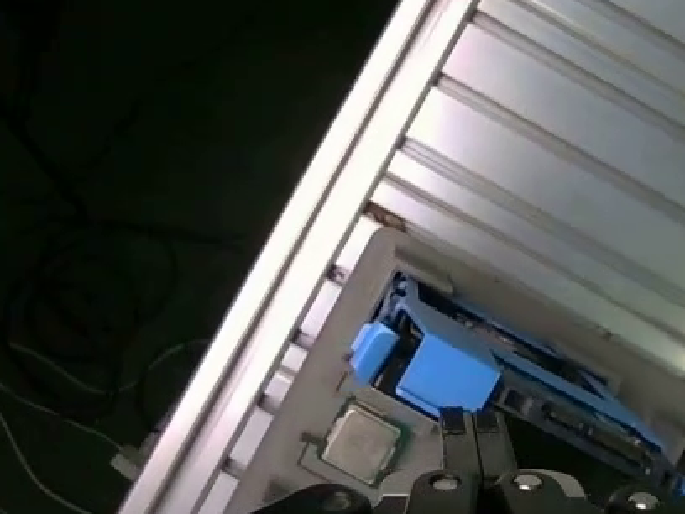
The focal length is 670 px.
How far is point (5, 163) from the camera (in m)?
1.186
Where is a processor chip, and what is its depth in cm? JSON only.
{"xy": [360, 442], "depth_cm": 34.4}
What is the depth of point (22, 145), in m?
1.179
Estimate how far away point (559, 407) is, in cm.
21.3
